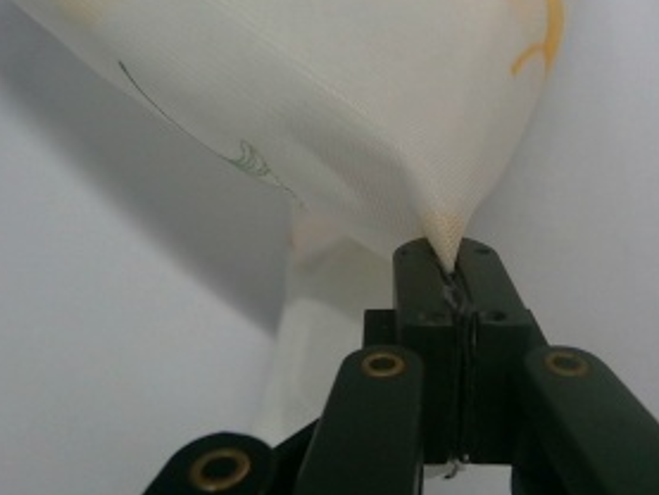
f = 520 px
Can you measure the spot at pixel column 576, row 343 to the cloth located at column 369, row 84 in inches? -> In the real scene, the spot at pixel column 576, row 343 and the cloth located at column 369, row 84 are separated by 4.3in, point to point.
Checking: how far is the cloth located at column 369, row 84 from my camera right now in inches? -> The cloth located at column 369, row 84 sits 5.3in from the camera.
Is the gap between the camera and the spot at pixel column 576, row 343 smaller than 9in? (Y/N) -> Y
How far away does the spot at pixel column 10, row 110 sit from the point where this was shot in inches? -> Seen from the camera, the spot at pixel column 10, row 110 lies at a depth of 10.6in.
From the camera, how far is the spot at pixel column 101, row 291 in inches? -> Seen from the camera, the spot at pixel column 101, row 291 lies at a depth of 8.4in.
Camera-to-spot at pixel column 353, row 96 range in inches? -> The distance from the camera to the spot at pixel column 353, row 96 is 5.2in.
